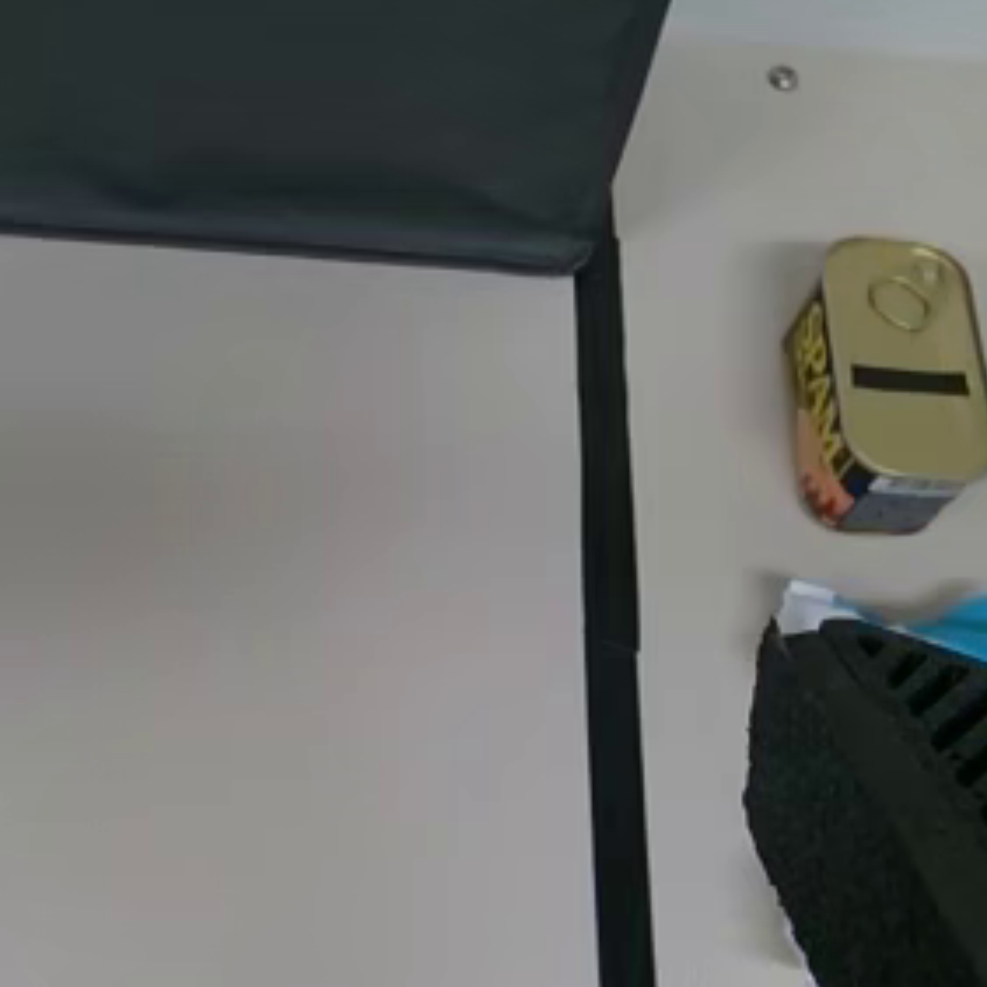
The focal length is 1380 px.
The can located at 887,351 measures 63 mm across.
